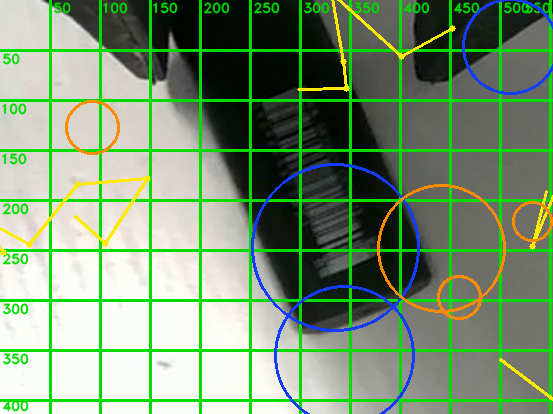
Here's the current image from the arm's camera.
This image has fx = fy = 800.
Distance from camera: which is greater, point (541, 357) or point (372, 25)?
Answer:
Point (372, 25)
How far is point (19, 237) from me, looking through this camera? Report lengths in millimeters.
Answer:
148 mm
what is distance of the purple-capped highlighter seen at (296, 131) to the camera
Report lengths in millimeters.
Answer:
137 mm
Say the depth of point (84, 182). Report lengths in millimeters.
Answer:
150 mm
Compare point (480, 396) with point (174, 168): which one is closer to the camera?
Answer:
Point (480, 396)
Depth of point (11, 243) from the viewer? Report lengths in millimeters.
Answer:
148 mm
